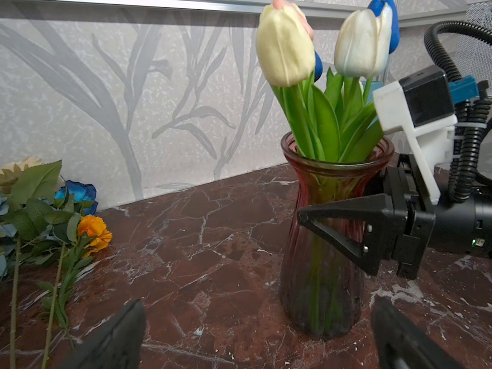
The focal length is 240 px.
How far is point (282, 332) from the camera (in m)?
0.293
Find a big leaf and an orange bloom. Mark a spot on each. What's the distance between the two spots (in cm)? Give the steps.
Big leaf: pixel (35, 185), depth ~ 41.8 cm
Orange bloom: pixel (92, 225), depth ~ 41.3 cm
Difference in the image plane ~ 12.2 cm
Depth difference = 41.8 - 41.3 = 0.5 cm
Straight-line distance = sqrt(difference in the image plane**2 + depth difference**2) = sqrt(12.2**2 + 0.5**2) = 12.2 cm
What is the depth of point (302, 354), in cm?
27.2
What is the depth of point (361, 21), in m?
0.167
